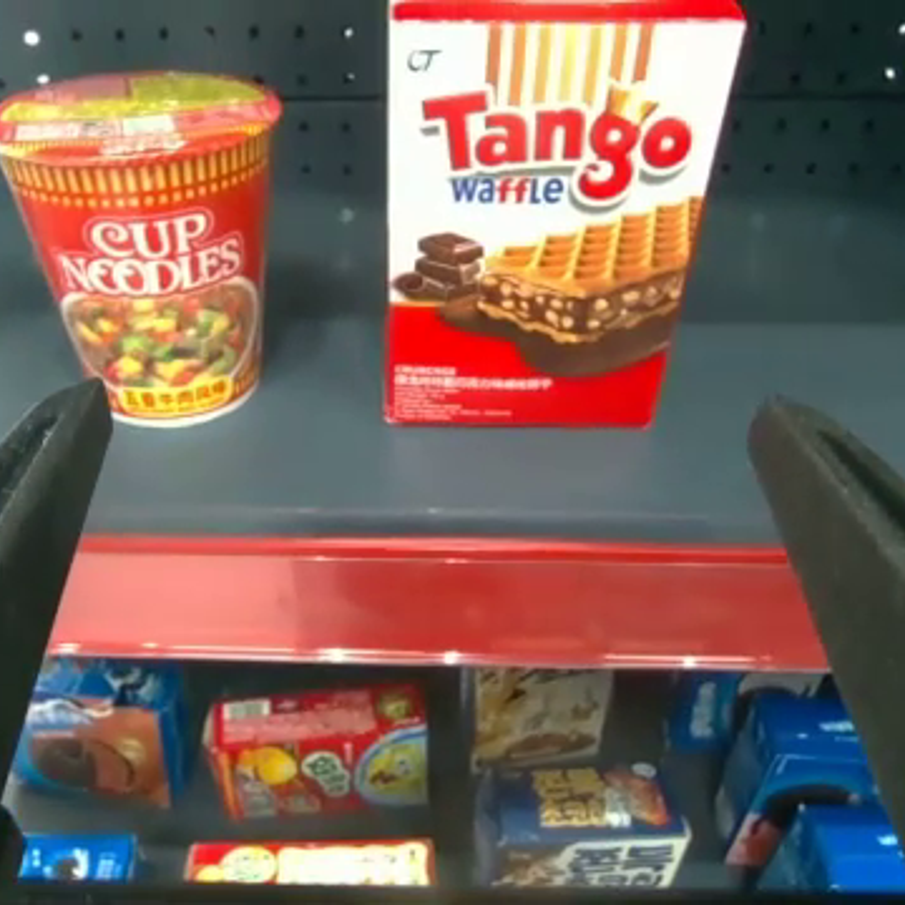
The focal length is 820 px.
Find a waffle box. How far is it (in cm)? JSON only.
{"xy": [561, 212], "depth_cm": 25.1}
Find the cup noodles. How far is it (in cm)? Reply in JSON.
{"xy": [131, 240], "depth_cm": 25.2}
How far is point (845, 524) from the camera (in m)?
0.101
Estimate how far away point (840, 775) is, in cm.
52.7
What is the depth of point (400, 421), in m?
0.302
